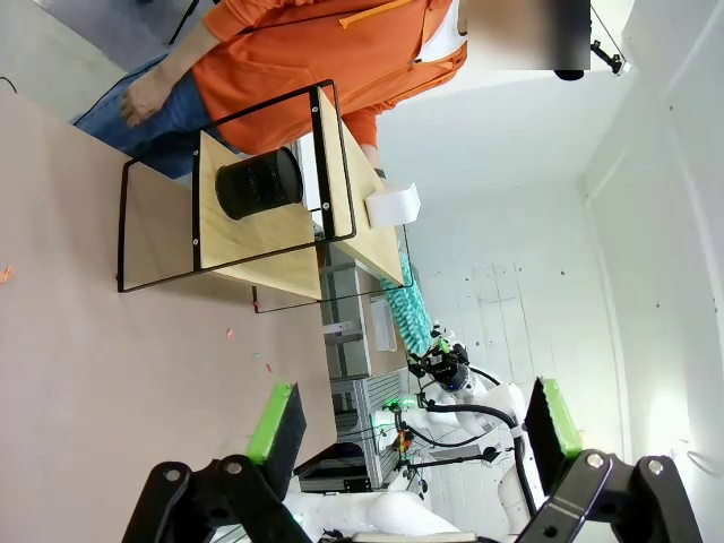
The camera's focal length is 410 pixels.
Prompt: Need depth of the spot at pixel column 433, row 214 from the camera. Reply in plain English.
Response: In camera coordinates, the spot at pixel column 433, row 214 has a depth of 3.79 m.

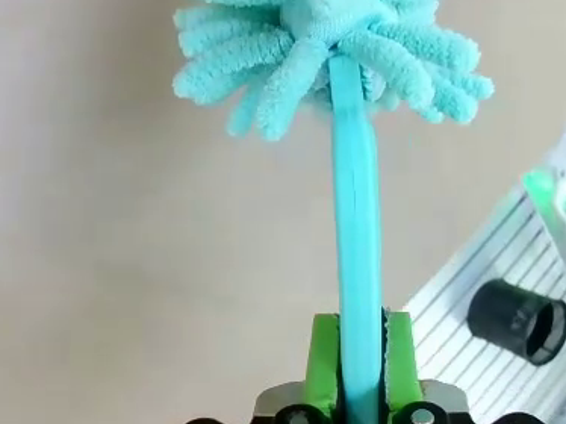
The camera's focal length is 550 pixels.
Prompt: Need depth of the spot at pixel column 245, row 395 from the camera. Reply in plain English.
Response: In camera coordinates, the spot at pixel column 245, row 395 has a depth of 0.37 m.

